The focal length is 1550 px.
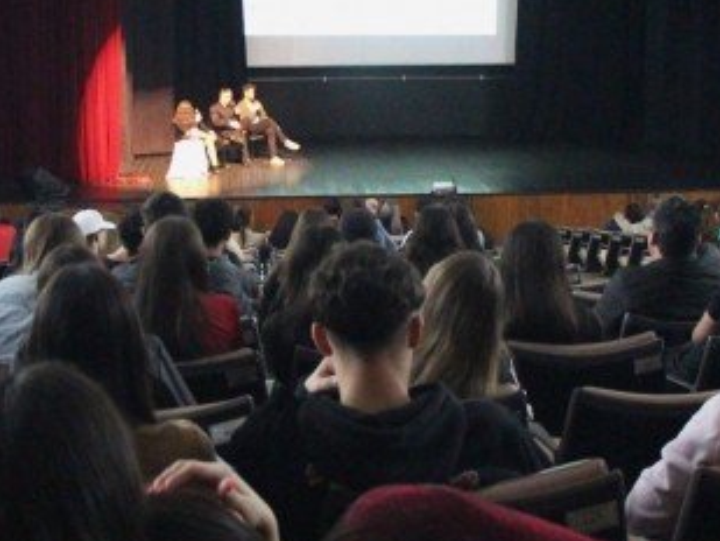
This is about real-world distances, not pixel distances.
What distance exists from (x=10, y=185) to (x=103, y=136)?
1.02 m

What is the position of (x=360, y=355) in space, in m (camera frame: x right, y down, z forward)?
(0.00, 0.14, 2.57)

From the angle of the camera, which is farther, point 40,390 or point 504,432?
point 504,432

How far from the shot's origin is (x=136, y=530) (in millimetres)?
1571

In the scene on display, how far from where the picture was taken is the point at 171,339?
443cm

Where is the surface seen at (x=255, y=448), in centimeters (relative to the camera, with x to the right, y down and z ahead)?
(-17, 29, 257)

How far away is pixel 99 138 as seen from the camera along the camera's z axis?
49.4 feet

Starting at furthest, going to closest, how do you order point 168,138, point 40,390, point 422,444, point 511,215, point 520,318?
point 168,138
point 511,215
point 520,318
point 422,444
point 40,390

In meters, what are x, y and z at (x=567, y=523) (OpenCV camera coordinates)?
(0.29, 0.35, 2.20)

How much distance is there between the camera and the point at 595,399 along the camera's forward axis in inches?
126

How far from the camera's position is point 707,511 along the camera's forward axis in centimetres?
238

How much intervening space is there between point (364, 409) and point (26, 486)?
1.11 meters

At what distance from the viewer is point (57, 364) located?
5.38 feet

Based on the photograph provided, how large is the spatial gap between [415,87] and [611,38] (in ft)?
7.25

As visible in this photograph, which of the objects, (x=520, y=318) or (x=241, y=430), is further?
(x=520, y=318)

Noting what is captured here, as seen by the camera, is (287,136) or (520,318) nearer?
(520,318)

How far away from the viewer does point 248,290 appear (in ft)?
20.2

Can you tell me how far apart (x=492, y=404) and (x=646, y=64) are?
48.1 feet

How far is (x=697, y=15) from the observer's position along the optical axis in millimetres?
16078

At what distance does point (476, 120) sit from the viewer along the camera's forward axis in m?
17.4

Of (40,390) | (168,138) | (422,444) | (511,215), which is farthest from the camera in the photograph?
(168,138)

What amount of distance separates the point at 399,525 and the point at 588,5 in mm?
15853

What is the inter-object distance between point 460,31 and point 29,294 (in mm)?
12028
